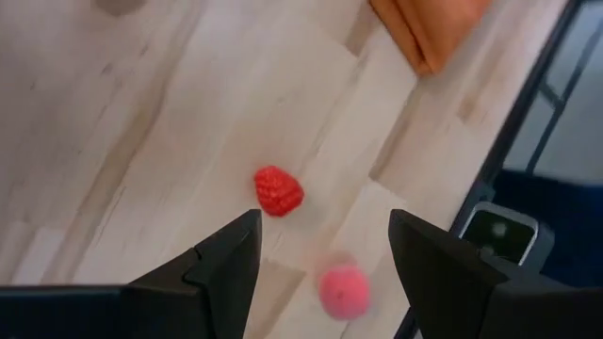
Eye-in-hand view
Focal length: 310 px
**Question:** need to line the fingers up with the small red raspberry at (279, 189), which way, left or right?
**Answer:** left

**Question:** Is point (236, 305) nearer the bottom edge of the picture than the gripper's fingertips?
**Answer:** yes

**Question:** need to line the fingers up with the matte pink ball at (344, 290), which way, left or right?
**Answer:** right

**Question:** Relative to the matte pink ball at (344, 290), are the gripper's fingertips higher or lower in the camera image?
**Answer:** higher

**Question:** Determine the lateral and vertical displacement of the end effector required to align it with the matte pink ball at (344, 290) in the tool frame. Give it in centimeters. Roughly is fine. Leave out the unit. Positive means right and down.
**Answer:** (1, 7)

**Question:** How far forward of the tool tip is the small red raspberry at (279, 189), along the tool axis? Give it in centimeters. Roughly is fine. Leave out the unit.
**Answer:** 5

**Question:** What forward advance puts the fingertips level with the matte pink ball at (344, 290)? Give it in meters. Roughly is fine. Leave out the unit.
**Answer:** 0.05

